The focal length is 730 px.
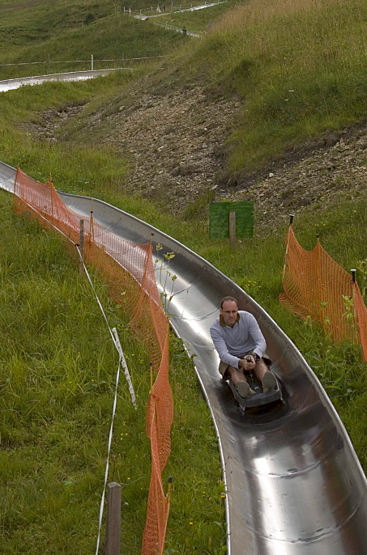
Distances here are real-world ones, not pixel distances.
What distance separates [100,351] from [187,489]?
2.95 m

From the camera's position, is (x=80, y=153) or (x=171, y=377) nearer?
(x=171, y=377)

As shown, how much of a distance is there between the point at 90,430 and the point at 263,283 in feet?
16.5

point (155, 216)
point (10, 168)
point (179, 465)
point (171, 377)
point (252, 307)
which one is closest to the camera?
point (179, 465)

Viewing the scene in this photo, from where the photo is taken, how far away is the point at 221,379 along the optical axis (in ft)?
31.1

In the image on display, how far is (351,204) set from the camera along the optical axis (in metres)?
13.2

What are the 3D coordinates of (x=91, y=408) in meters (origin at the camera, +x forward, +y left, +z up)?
(8.29, 1.05, -1.50)

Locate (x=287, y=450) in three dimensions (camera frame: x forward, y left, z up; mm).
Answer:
(7799, -1100, -1836)

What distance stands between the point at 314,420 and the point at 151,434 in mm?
2370

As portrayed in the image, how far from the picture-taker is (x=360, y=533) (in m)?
6.07

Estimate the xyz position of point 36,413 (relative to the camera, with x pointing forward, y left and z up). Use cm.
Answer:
(815, 165, -152)

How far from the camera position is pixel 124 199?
60.2 feet

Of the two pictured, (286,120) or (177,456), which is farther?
(286,120)

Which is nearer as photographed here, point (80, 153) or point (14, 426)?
point (14, 426)

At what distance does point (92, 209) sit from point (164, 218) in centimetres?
191

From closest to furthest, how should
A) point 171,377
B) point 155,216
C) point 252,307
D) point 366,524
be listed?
point 366,524 < point 171,377 < point 252,307 < point 155,216

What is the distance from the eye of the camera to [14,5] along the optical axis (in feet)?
209

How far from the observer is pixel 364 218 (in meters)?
12.6

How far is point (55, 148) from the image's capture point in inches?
950

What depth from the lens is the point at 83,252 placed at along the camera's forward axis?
1277 cm

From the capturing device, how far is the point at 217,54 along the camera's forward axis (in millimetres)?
25014

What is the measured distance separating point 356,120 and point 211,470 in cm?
1089

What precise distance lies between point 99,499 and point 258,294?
5651 mm
